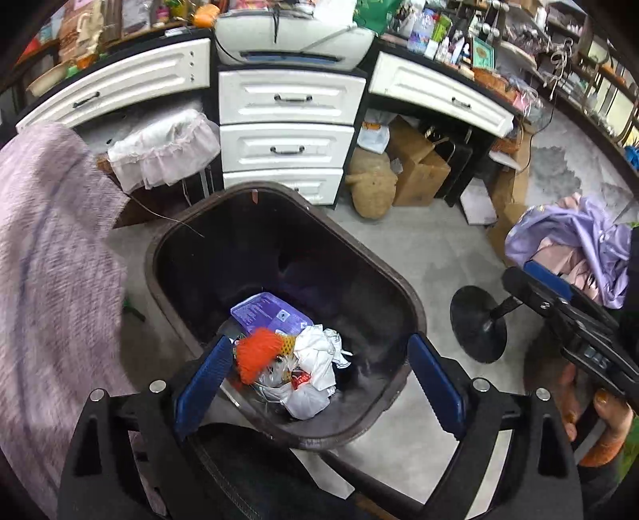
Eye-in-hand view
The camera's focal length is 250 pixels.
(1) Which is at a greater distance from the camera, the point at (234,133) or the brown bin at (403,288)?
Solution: The point at (234,133) sits farther back.
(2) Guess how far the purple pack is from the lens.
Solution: Looks like 46.2 cm.
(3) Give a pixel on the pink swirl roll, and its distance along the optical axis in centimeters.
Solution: There isn't a pink swirl roll in this view.
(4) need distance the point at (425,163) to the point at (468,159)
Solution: 30.9 cm
